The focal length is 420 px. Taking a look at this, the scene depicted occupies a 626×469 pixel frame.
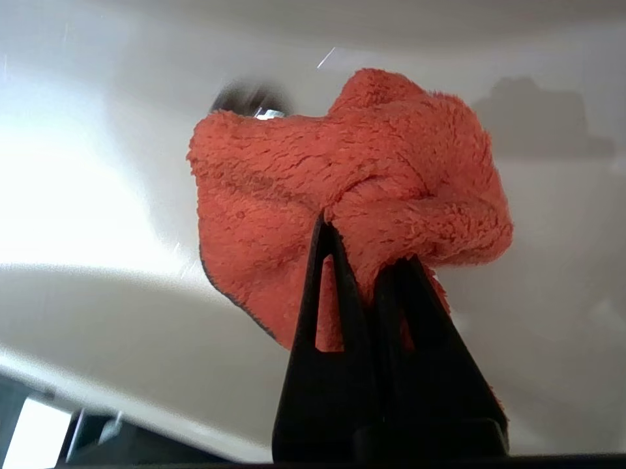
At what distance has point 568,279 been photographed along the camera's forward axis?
252 mm

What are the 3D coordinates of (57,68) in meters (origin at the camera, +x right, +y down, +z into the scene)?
(-0.243, -0.158, 0.404)

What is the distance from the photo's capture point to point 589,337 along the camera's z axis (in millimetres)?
248

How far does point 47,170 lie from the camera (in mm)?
414

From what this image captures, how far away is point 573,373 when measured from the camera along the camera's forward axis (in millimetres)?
253

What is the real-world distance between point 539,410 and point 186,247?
30.3cm

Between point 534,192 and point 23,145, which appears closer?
point 534,192

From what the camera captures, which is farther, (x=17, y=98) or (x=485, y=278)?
(x=17, y=98)

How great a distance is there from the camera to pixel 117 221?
1.320 ft

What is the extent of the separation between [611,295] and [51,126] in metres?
0.486

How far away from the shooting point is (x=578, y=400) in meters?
0.252

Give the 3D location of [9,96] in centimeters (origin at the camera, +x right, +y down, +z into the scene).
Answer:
(-28.8, -13.1, 40.3)

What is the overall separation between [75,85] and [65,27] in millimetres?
52

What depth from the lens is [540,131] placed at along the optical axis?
0.251 meters

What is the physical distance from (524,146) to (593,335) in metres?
0.124

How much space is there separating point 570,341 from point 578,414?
4.6 cm

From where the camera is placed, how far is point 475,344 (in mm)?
281

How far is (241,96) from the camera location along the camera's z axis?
0.355 m

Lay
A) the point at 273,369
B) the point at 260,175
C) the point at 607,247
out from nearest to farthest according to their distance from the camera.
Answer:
the point at 260,175, the point at 607,247, the point at 273,369

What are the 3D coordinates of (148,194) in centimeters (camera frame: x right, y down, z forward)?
(-15.4, -3.7, 39.6)

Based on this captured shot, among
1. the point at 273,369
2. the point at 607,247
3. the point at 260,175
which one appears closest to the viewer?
the point at 260,175

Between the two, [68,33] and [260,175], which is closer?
[260,175]
